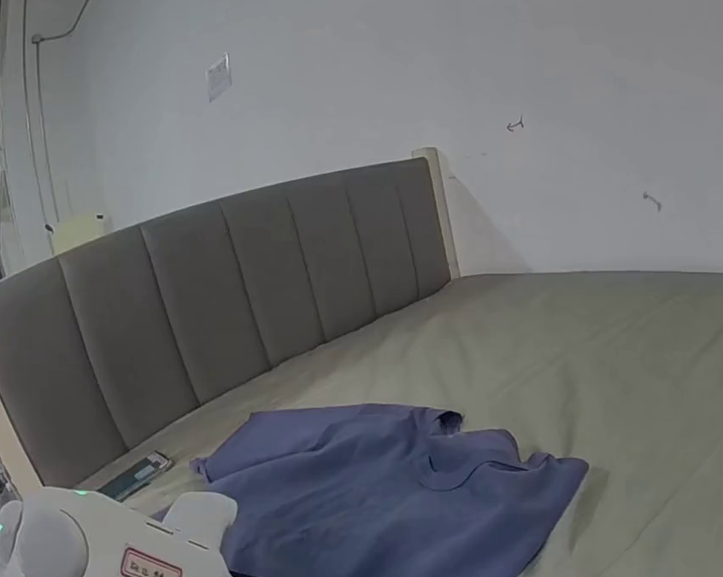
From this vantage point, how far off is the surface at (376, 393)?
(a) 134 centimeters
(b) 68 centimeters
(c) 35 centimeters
b
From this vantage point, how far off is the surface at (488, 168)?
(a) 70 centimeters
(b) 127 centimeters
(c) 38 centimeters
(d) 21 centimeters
b
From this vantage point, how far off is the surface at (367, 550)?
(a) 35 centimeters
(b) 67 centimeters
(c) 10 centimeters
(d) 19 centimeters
a
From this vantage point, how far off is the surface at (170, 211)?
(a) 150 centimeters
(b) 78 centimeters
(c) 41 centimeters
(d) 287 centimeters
d
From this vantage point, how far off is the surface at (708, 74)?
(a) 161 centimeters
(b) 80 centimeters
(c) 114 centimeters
b
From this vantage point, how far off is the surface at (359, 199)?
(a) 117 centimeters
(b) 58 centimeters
a
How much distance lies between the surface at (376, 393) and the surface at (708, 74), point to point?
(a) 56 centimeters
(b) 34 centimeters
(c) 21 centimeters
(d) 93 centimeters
d
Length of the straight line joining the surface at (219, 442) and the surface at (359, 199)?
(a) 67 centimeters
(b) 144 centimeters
a
